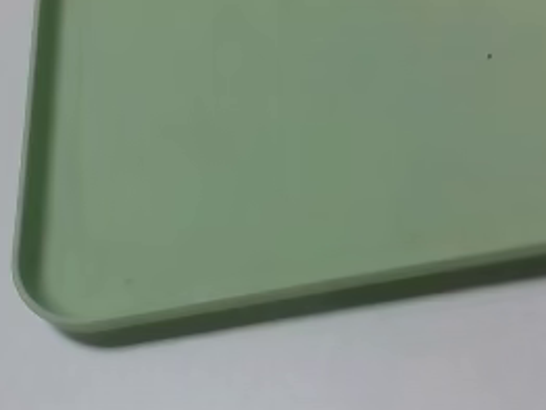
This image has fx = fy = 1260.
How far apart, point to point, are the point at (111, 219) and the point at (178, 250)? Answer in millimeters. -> About 32 millimeters apart.
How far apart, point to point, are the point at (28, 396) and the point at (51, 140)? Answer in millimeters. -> About 106 millimeters apart.
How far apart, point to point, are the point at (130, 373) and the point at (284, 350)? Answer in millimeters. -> About 55 millimeters apart.
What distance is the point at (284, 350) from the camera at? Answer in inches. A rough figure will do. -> Around 17 inches.
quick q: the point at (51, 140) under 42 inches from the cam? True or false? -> True.
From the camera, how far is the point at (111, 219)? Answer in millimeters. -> Roughly 462 millimeters from the viewpoint.
